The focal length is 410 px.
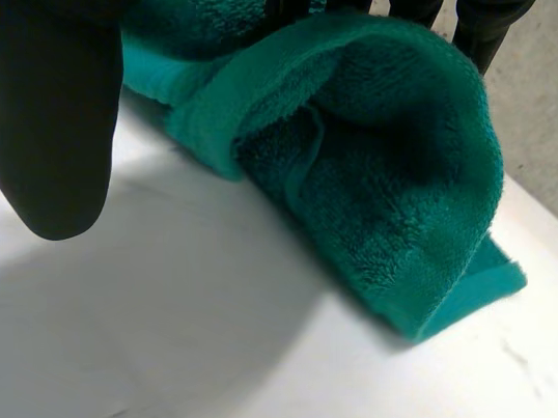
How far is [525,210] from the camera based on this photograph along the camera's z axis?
1.474ft

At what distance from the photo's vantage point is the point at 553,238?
42.4cm

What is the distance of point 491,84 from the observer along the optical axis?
518 mm

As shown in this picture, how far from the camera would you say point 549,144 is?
50.6 cm

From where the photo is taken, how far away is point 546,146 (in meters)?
0.508

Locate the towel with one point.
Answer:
(393, 203)

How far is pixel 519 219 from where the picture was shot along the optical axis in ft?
1.319

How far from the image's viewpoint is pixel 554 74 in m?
0.482
